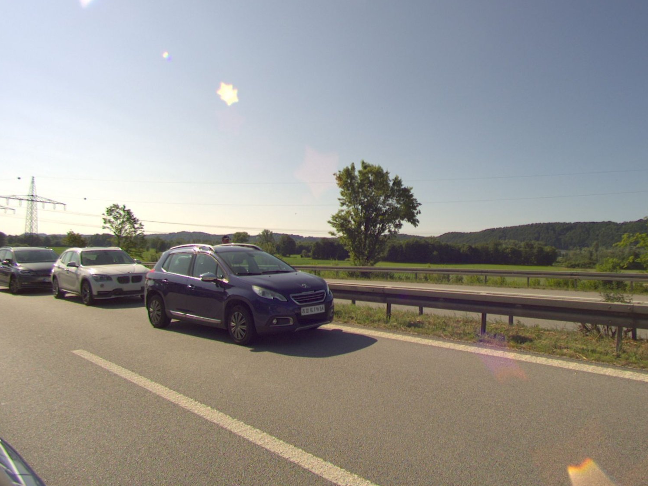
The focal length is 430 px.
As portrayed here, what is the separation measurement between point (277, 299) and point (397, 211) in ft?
84.3

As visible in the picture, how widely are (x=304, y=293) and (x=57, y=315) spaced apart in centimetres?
709

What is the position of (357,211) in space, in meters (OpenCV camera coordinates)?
(2.53, -2.25, 31.70)

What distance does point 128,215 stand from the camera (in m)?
68.4

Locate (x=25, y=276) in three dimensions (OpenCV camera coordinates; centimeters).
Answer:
(-1019, 112, 1554)

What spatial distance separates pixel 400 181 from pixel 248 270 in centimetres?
2445

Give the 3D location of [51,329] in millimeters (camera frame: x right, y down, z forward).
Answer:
(-5169, 1602, 8611)

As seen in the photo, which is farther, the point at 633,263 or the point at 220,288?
the point at 633,263

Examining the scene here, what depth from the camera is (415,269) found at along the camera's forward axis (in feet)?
75.6

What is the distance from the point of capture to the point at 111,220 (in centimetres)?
6591

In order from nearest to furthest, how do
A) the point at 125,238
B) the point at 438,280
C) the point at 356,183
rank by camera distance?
the point at 438,280, the point at 356,183, the point at 125,238

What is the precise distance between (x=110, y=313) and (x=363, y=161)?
24.8 meters

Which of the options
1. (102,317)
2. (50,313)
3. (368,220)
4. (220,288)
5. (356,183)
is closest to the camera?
(220,288)

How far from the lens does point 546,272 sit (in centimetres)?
1831

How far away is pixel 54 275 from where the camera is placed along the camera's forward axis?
45.7ft

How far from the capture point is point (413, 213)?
1258 inches

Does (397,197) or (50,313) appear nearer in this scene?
(50,313)

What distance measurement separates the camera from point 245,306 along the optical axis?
667 centimetres

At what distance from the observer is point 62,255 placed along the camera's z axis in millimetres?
14302

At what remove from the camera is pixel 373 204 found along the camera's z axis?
3177 cm

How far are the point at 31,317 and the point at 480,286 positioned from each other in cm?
1718

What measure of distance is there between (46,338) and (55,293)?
736 centimetres

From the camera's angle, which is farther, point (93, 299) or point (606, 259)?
point (606, 259)
